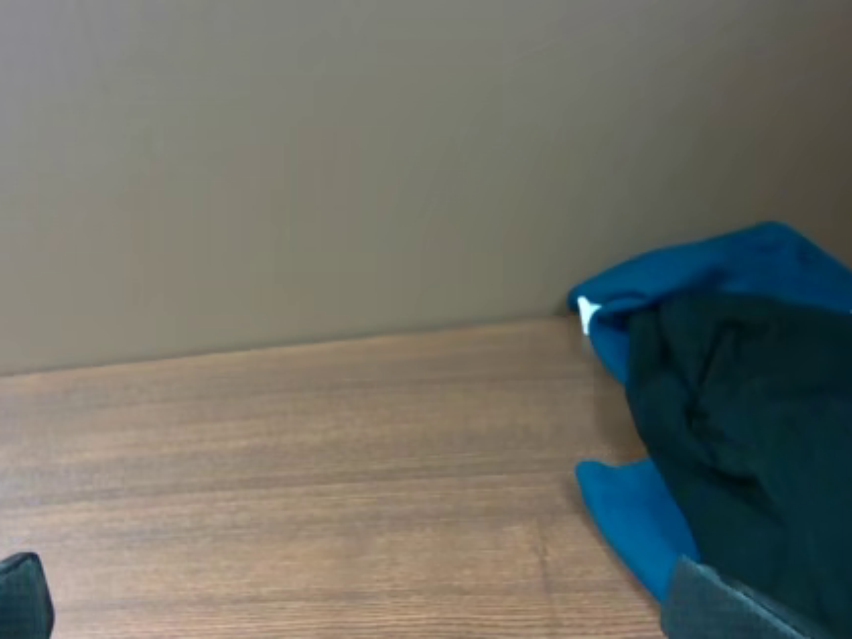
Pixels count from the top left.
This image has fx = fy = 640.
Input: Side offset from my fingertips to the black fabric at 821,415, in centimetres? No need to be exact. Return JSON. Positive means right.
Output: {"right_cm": 23}
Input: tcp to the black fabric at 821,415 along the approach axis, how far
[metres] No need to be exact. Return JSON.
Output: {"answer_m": 0.21}
